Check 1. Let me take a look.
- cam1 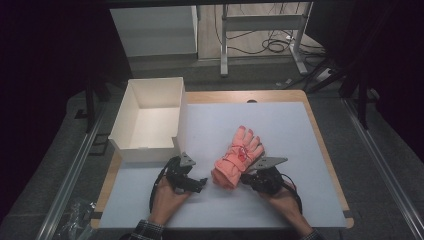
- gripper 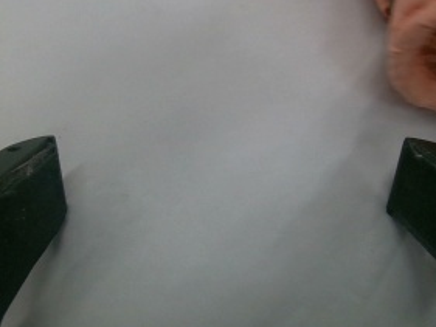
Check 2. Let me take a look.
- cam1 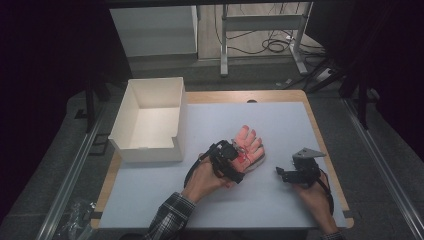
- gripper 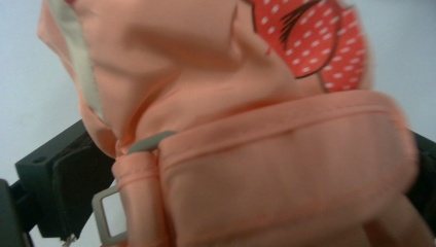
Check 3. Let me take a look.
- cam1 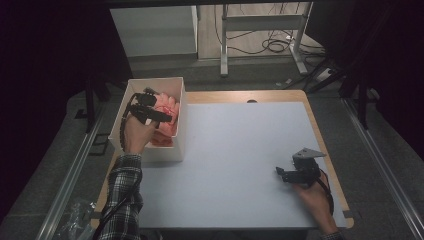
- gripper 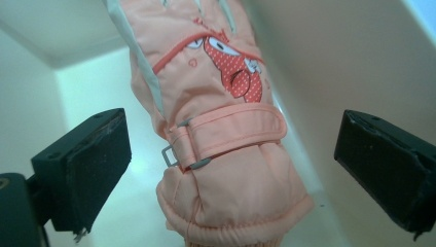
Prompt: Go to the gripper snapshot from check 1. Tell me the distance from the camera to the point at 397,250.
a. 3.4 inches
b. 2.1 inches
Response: a

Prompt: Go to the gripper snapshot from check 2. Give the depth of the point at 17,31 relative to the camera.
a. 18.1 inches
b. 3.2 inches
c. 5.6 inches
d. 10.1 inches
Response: c

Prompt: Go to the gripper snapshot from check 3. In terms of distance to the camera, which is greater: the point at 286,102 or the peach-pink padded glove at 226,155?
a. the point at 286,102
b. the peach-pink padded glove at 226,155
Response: a

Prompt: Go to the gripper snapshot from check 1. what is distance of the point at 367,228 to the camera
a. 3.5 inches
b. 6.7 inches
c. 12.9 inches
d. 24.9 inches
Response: a

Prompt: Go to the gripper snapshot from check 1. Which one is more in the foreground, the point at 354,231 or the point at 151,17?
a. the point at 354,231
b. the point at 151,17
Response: a

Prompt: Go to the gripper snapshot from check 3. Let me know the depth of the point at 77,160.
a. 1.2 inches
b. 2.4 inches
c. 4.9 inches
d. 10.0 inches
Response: b

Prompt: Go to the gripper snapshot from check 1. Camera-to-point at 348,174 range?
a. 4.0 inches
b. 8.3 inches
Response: a

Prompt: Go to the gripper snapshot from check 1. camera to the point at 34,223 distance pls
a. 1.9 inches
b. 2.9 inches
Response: b

